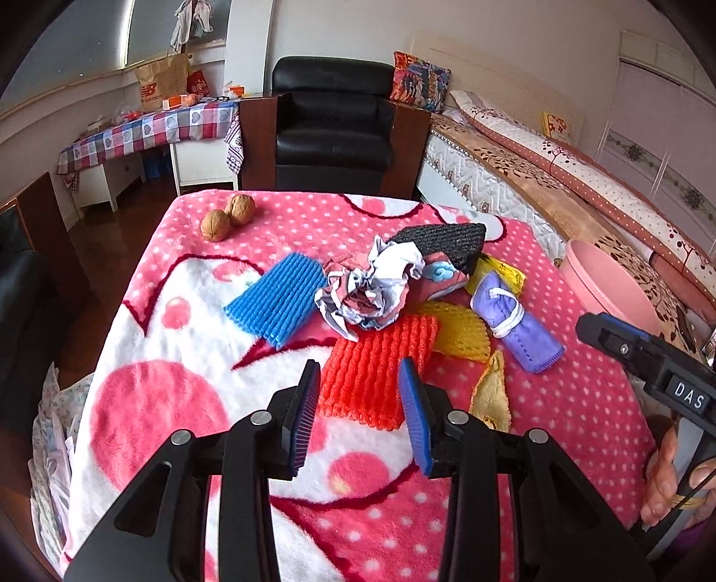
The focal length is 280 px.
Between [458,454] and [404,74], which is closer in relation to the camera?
[458,454]

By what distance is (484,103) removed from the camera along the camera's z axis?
47.62 inches

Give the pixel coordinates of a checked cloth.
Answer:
(148, 130)

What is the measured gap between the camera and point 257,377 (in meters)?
0.167

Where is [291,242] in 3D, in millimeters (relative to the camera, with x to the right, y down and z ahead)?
(-69, -54, 273)

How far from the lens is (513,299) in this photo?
8.22 inches

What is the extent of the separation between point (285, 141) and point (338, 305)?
1.225 metres

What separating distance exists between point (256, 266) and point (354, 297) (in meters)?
0.121

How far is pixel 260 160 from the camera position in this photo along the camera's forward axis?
115.4 cm

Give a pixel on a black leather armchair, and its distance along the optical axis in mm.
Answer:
[334,116], 1365 mm

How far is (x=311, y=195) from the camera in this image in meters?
0.323

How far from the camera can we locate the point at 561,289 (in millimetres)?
284

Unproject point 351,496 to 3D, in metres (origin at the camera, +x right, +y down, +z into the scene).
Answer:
(-0.004, 0.111, 0.122)

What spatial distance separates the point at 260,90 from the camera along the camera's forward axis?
1335mm

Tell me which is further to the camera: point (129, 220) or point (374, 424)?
point (129, 220)

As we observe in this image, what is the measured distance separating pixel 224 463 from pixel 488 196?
98.2cm

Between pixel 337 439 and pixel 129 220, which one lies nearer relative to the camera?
pixel 337 439

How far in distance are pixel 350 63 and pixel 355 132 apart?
2.103 ft

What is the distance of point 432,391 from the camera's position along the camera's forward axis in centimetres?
9.5
